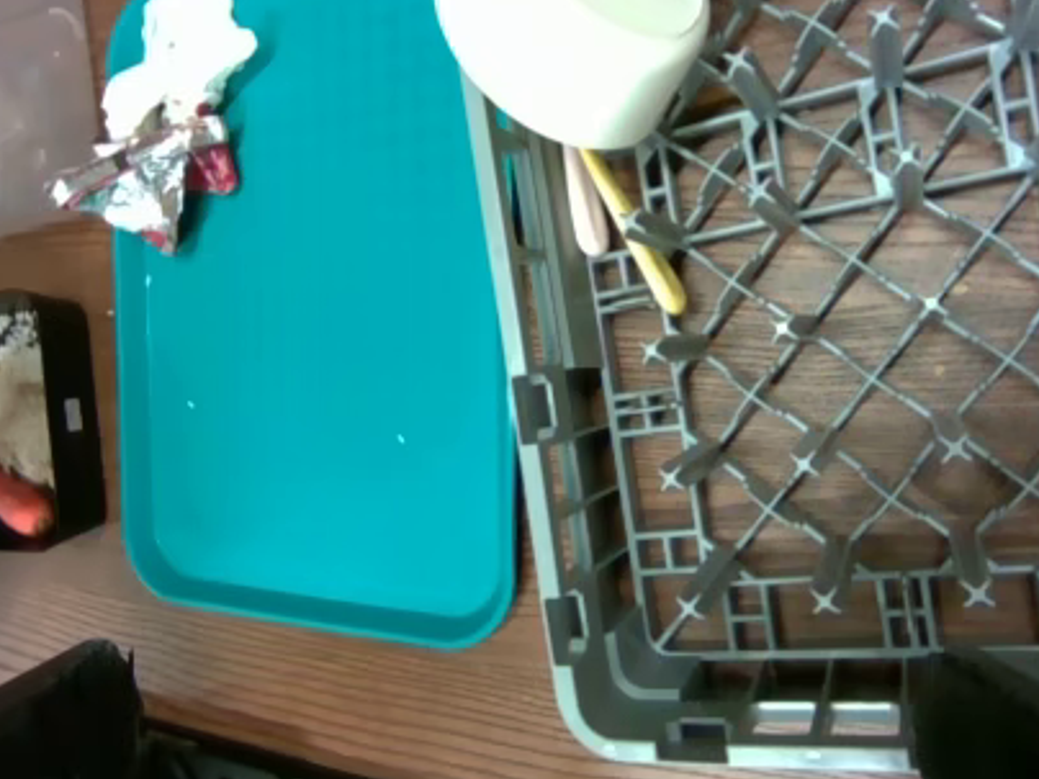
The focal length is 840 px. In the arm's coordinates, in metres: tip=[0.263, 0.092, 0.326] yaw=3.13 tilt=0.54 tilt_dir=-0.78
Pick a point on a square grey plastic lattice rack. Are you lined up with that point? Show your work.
Square grey plastic lattice rack: pixel (826, 453)
Going straight down, the gripper lands at: (802, 415)
Error right in the picture ≈ 0.011 m
Error up in the picture ≈ -0.017 m
Picture right, in the arm's axes = (cos(yaw), sin(yaw)) = (cos(3.13), sin(3.13)) = (-1.000, 0.012)
Picture up, in the arm's axes = (-sin(yaw), cos(yaw)) = (-0.012, -1.000)
Move = error right × picture right + error up × picture up = 0.011 × (-1.000, 0.012) + (-0.017) × (-0.012, -1.000) = (-0.011, 0.017) m
Goal = tip + move = (0.263, 0.092) + (-0.011, 0.017) = (0.252, 0.109) m
Distance to move = √((-0.011)² + 0.017²) = 0.02025 m
Lined up (within 0.02 m)? 0.02025 ≥ 0.02, so no
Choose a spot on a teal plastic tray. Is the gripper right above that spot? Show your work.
Teal plastic tray: pixel (317, 440)
Going straight down, the gripper lands at: (802, 415)
Error right in the picture ≈ -0.289 m
Error up in the picture ≈ -0.029 m
Picture right, in the arm's axes = (cos(yaw), sin(yaw)) = (cos(3.13), sin(3.13)) = (-1.000, 0.012)
Picture up, in the arm's axes = (-sin(yaw), cos(yaw)) = (-0.012, -1.000)
Move = error right × picture right + error up × picture up = -0.289 × (-1.000, 0.012) + (-0.029) × (-0.012, -1.000) = (0.289, 0.026) m
Goal = tip + move = (0.263, 0.092) + (0.289, 0.026) = (0.552, 0.118) m
Distance to move = √(0.289² + 0.026²) = 0.290 m
Lined up (within 0.02 m)? 0.290 ≥ 0.02, so no
